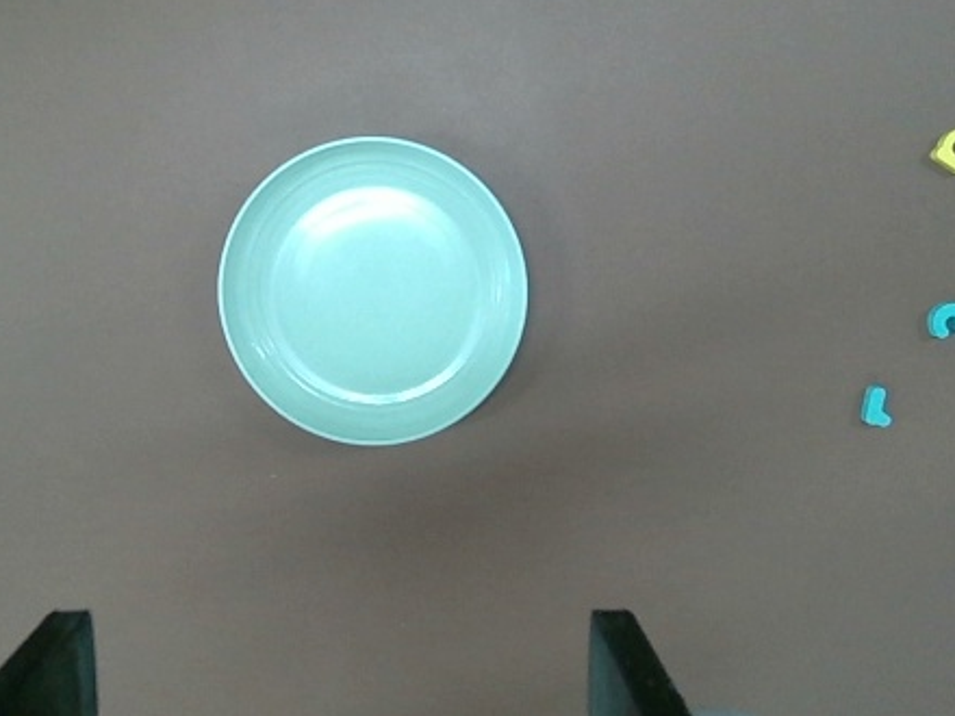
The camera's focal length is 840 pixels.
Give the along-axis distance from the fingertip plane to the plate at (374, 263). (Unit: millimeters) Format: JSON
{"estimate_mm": 396}
